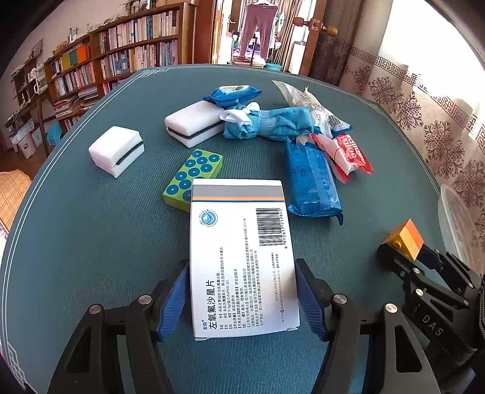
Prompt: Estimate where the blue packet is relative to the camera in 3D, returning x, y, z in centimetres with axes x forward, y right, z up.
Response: (15.3, 5.7, 2.7)

